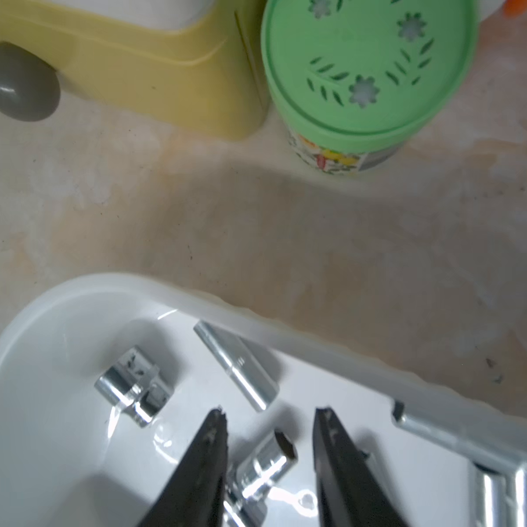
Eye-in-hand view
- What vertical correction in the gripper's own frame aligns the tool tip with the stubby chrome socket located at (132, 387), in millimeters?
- The gripper should go 25 mm down.
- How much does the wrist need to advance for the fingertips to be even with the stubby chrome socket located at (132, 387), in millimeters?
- About 36 mm along the axis.
